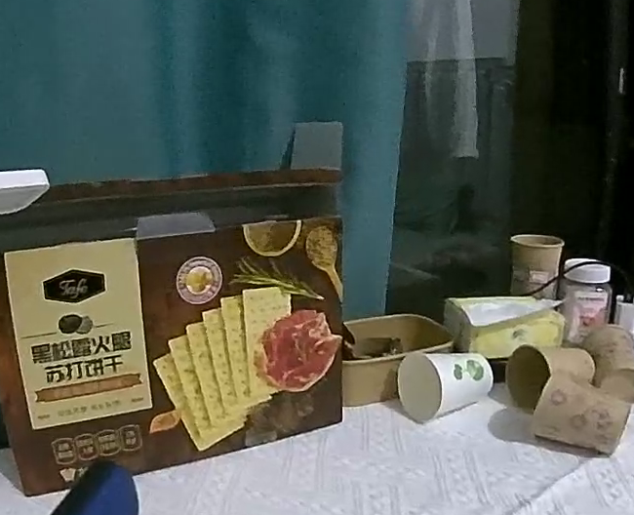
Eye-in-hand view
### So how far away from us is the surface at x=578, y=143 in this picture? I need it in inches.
Its depth is about 49.1 in.

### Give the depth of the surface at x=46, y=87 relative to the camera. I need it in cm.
That's 50.2 cm.

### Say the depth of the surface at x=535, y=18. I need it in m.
I'd say 1.287 m.

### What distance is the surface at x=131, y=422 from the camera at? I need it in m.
Close to 0.490 m.

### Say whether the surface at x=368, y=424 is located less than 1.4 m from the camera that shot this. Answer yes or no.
Yes.

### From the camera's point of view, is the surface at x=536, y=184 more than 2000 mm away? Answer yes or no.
No.

